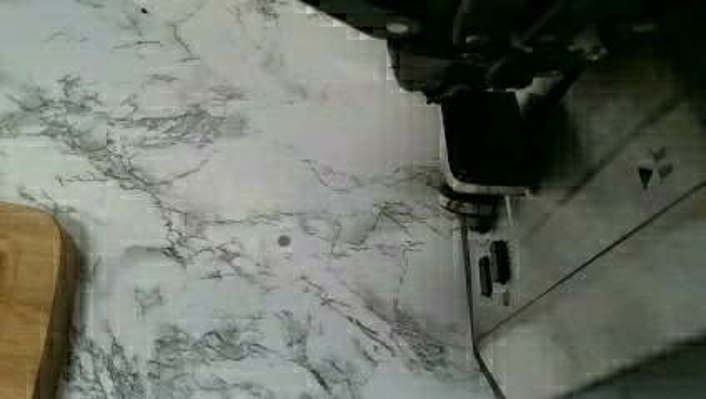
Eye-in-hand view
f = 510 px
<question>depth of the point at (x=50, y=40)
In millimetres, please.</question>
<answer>around 295 mm</answer>
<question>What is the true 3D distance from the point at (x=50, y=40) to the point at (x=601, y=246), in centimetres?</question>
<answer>around 30.7 cm</answer>
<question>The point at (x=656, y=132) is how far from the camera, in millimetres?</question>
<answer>around 113 mm</answer>
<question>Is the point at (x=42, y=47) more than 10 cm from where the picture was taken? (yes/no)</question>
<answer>yes</answer>
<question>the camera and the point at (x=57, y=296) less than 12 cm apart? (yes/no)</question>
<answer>no</answer>
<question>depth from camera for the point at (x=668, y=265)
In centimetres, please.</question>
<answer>around 11.1 cm</answer>
